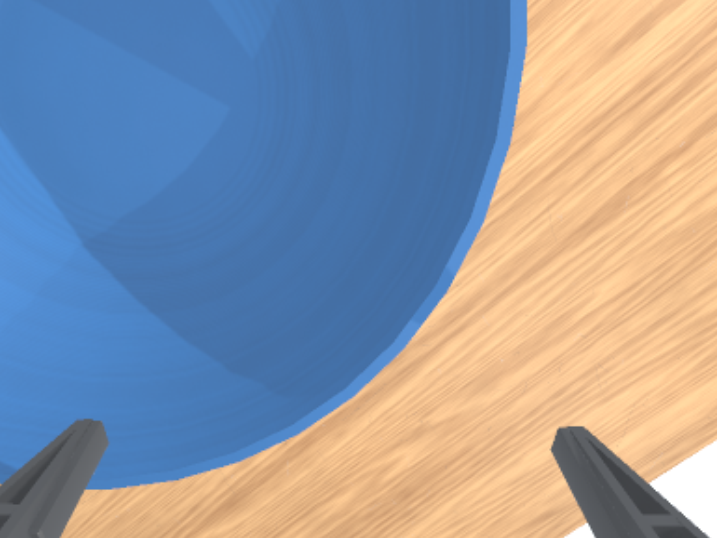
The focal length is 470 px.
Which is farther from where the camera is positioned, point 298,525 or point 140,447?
point 298,525

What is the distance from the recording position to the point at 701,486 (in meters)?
0.44

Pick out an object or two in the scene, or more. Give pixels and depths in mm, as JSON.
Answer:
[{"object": "bowl", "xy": [159, 179], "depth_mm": 146}]

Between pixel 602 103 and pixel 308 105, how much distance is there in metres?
0.10

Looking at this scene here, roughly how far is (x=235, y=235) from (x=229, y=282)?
15 millimetres

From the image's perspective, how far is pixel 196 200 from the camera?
15.0 centimetres

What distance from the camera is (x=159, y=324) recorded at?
14.2 cm

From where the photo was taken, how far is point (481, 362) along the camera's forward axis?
7.27 inches

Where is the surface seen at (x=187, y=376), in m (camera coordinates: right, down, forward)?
(-0.050, 0.031, 0.132)

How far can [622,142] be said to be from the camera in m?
0.17

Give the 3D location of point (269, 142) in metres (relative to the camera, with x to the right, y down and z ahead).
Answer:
(-0.028, -0.039, 0.146)

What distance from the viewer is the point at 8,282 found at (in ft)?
0.44

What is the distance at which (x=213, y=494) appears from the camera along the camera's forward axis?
0.19m

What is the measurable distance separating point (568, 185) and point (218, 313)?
124mm

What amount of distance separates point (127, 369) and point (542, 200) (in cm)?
14.5

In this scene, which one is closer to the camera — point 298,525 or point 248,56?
point 248,56

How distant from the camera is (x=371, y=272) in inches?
4.81
